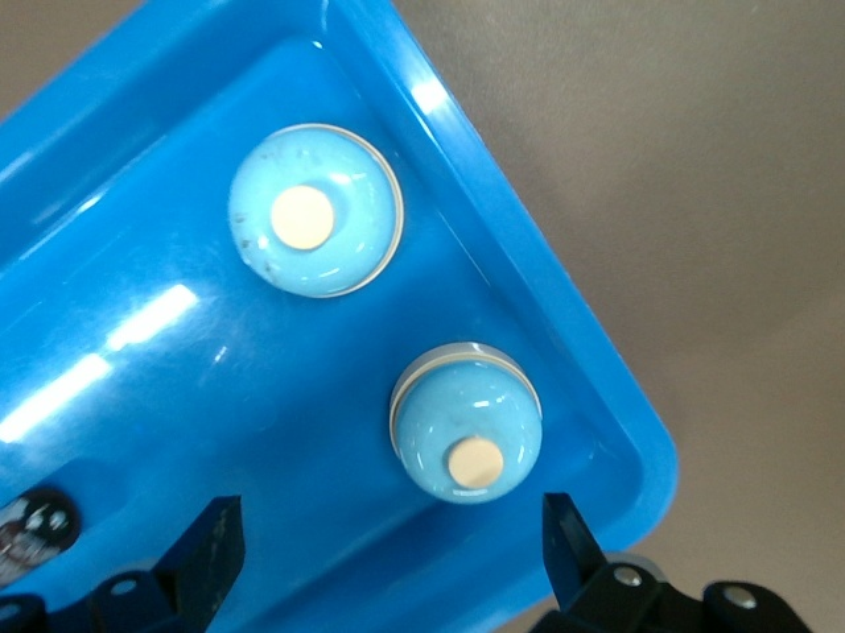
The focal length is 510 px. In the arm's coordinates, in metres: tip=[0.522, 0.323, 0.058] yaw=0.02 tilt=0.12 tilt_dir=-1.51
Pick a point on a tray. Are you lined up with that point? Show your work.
Tray: pixel (168, 381)
Going straight down, the gripper lands at: (396, 452)
Error right in the image ~ -0.099 m
Error up in the image ~ 0.021 m
Image right, in the arm's axes = (cos(yaw), sin(yaw)) = (cos(0.02), sin(0.02)) = (1.000, 0.020)
Image up, in the arm's axes = (-sin(yaw), cos(yaw)) = (-0.020, 1.000)
Move = error right * image right + error up * image up = -0.099 * (1.000, 0.020) + 0.021 * (-0.020, 1.000) = (-0.099, 0.019) m
Goal = tip + move = (0.522, 0.323) + (-0.099, 0.019) = (0.423, 0.342) m
Distance to move = sqrt((-0.099)**2 + 0.019**2) = 0.101 m
Lined up (within 0.02 m)? 0.101 >= 0.02, so no
